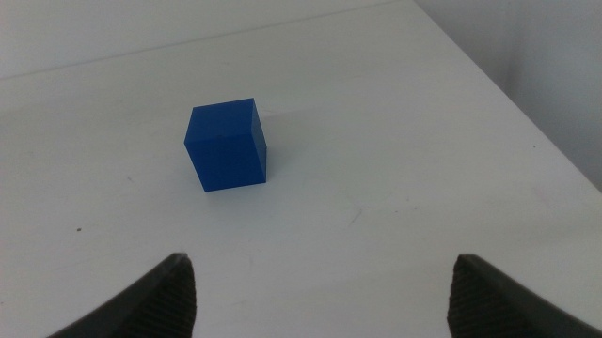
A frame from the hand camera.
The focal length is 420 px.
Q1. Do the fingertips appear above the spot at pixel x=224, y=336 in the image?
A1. yes

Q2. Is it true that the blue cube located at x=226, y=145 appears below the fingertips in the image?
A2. no

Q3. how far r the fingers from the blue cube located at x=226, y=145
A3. 8.3in

